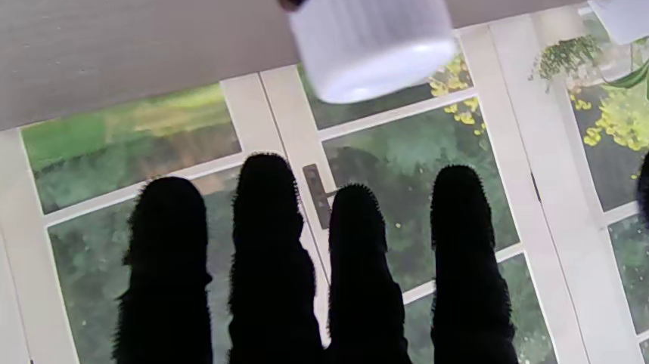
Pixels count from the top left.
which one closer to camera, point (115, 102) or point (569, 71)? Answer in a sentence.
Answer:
Point (115, 102) is closer to the camera.
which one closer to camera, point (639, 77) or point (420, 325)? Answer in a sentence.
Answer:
Point (420, 325) is closer to the camera.
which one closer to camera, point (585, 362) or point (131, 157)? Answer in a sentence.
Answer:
Point (131, 157) is closer to the camera.
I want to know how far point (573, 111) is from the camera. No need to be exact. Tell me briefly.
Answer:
Close to 528 millimeters.
